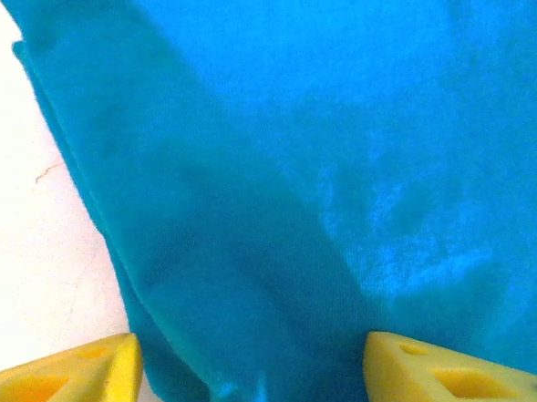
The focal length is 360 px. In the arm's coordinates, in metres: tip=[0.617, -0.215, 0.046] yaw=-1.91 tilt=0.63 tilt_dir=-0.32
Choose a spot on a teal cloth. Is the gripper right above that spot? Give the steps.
Teal cloth: pixel (301, 183)
Going straight down, the gripper lands at: (251, 351)
Offset right in the picture ≈ 0.014 m
Offset up in the picture ≈ 0.042 m
Picture right, in the arm's axes = (cos(yaw), sin(yaw)) = (cos(-1.91), sin(-1.91)) = (-0.333, -0.943)
Picture up, in the arm's axes = (-sin(yaw), cos(yaw)) = (0.943, -0.333)
Move = offset right × picture right + offset up × picture up = 0.014 × (-0.333, -0.943) + 0.042 × (0.943, -0.333) = (0.035, -0.027) m
Target = tip + move = (0.617, -0.215) + (0.035, -0.027) = (0.652, -0.242) m
Distance to move = √(0.035² + (-0.027)²) = 0.044 m
Lined up (within 0.02 m)? 0.044 ≥ 0.02, so no
